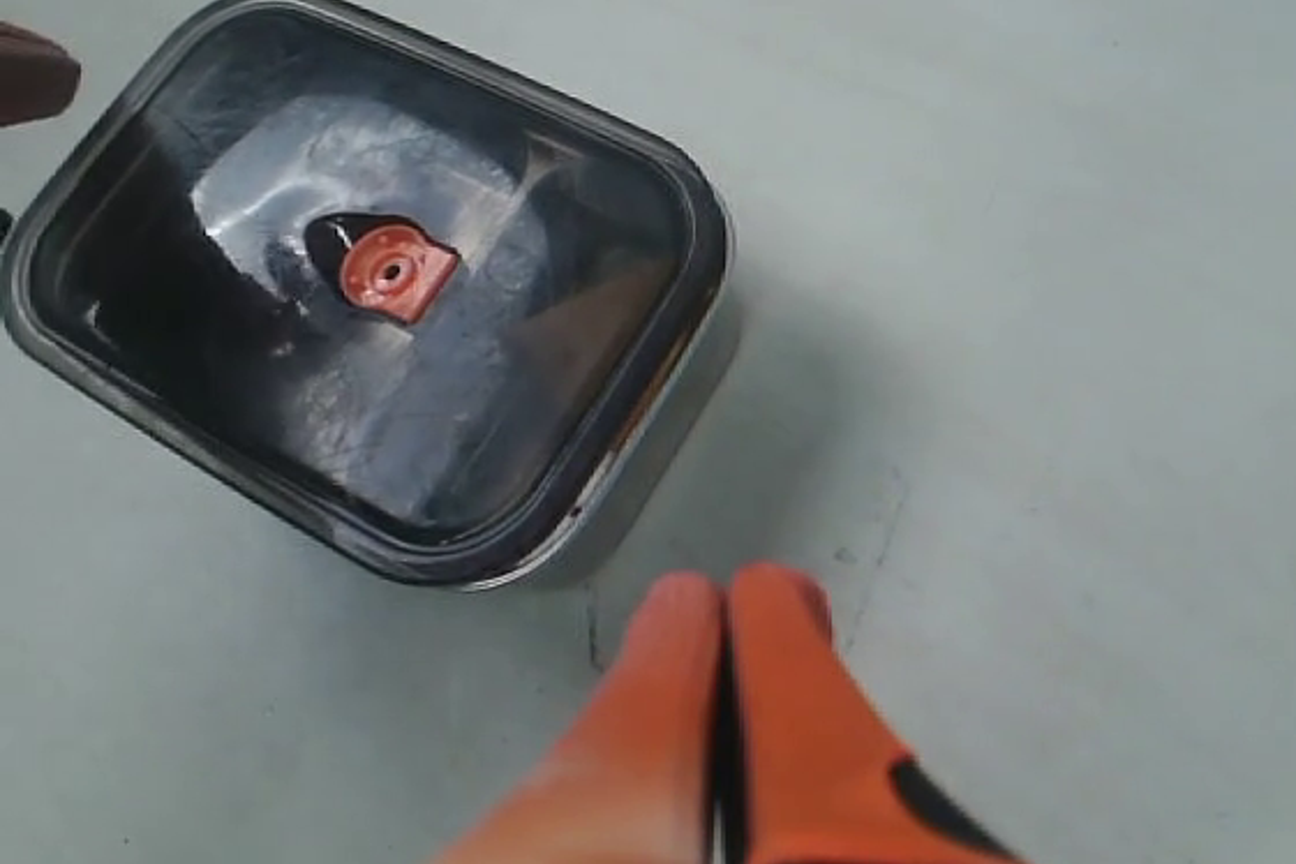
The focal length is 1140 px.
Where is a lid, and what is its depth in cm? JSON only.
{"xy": [366, 269], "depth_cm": 35.9}
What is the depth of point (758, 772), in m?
0.082
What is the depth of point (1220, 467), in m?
0.344
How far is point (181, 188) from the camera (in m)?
0.384
